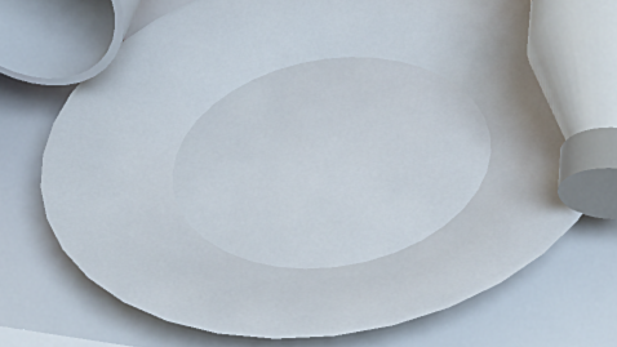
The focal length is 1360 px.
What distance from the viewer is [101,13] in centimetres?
48.4

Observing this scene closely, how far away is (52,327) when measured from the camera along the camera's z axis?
16.42 inches

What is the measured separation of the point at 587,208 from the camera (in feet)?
1.288

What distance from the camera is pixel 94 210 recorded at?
433mm

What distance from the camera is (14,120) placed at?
1.637ft

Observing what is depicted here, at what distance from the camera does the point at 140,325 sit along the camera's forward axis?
412 mm

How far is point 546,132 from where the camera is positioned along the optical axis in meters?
0.435

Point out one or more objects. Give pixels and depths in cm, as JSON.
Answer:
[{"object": "plate", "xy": [313, 154], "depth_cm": 45.4}]

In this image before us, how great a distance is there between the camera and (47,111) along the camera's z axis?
500 mm
